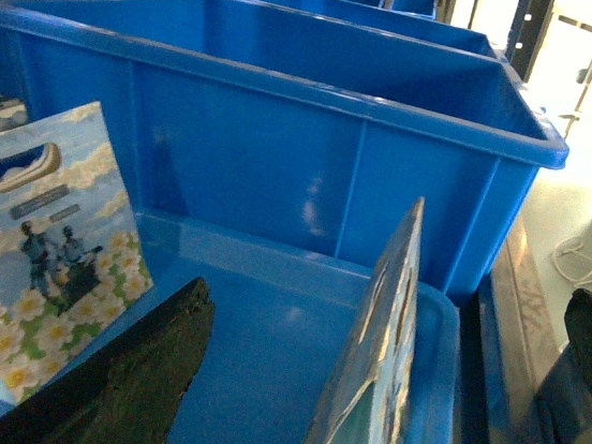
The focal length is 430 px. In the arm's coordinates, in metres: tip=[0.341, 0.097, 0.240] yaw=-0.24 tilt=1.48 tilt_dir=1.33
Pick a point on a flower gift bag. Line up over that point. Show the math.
Flower gift bag: pixel (72, 266)
Going straight down, the gripper lands at: (371, 388)
Offset right in the image: about -0.189 m
Offset up in the image: about 0.131 m
Image right, in the arm's axes = (cos(yaw), sin(yaw)) = (cos(-0.24), sin(-0.24)) = (0.971, -0.238)
Image up, in the arm's axes = (-sin(yaw), cos(yaw)) = (0.238, 0.971)
Move = offset right * image right + offset up * image up = -0.189 * (0.971, -0.238) + 0.131 * (0.238, 0.971) = (-0.152, 0.172) m
Target = tip + move = (0.341, 0.097) + (-0.152, 0.172) = (0.189, 0.269) m
Distance to move = sqrt((-0.152)^2 + 0.172^2) = 0.230 m
Lined up to begin with (within 0.02 m)? 0.230 >= 0.02, so no
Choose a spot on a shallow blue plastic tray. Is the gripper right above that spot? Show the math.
Shallow blue plastic tray: pixel (327, 143)
Going straight down, the gripper lands at: (371, 388)
Offset right in the image: about -0.025 m
Offset up in the image: about 0.221 m
Image right, in the arm's axes = (cos(yaw), sin(yaw)) = (cos(-0.24), sin(-0.24)) = (0.971, -0.238)
Image up, in the arm's axes = (-sin(yaw), cos(yaw)) = (0.238, 0.971)
Move = offset right * image right + offset up * image up = -0.025 * (0.971, -0.238) + 0.221 * (0.238, 0.971) = (0.028, 0.221) m
Target = tip + move = (0.341, 0.097) + (0.028, 0.221) = (0.369, 0.318) m
Distance to move = sqrt(0.028^2 + 0.221^2) = 0.223 m
Lined up (within 0.02 m)? 0.223 >= 0.02, so no
